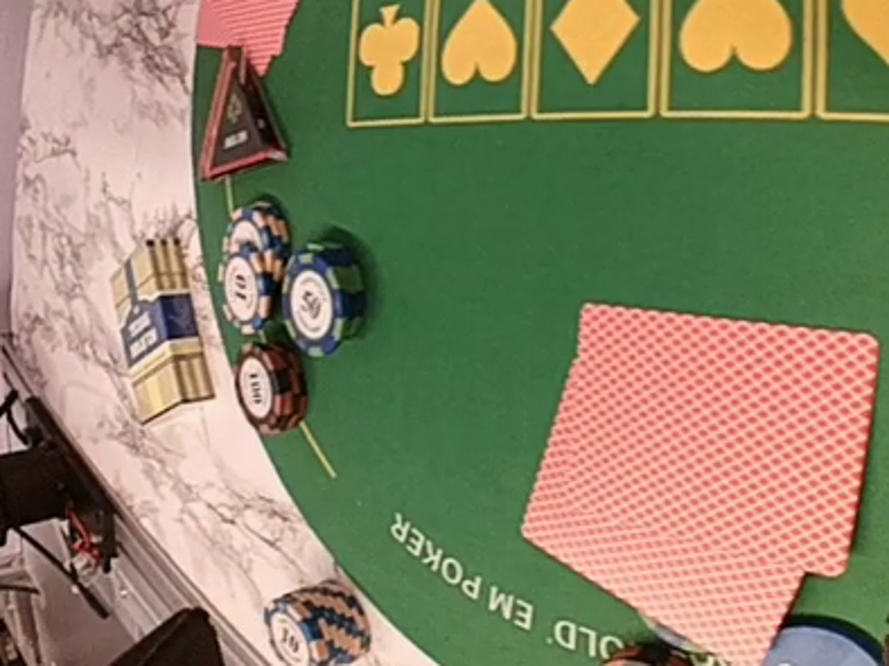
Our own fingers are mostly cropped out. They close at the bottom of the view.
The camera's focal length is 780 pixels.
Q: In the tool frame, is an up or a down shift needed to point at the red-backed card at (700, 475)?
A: down
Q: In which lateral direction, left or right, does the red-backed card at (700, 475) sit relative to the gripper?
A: right
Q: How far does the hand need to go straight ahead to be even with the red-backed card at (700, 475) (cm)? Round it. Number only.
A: 10
